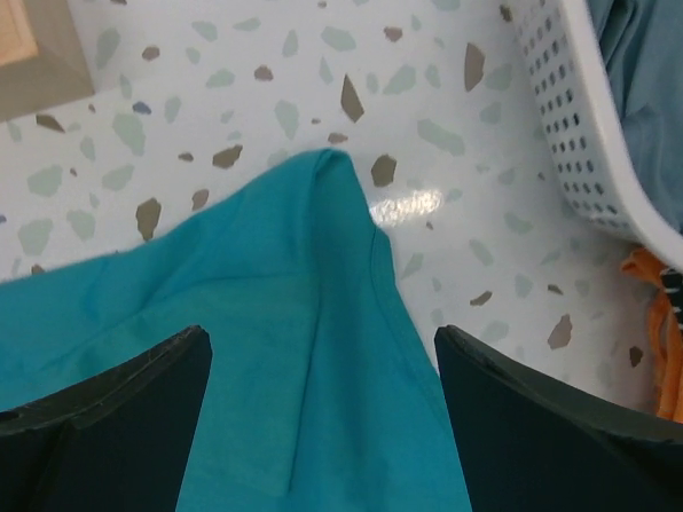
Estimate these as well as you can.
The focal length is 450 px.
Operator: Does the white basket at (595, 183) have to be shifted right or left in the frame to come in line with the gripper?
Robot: left
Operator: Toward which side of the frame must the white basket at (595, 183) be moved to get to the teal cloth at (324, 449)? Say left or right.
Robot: left
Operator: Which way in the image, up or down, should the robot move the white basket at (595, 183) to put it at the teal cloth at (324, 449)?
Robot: down
